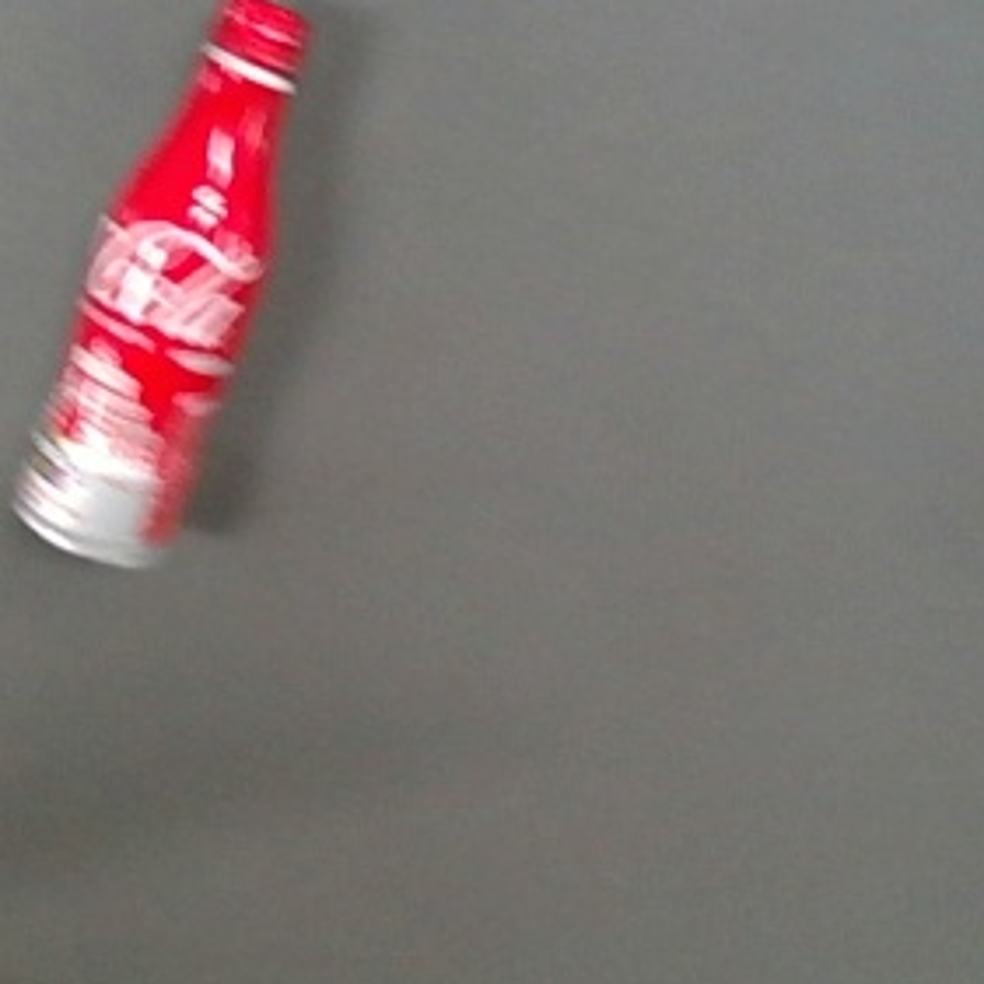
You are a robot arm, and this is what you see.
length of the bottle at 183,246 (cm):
18
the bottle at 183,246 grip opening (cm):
5
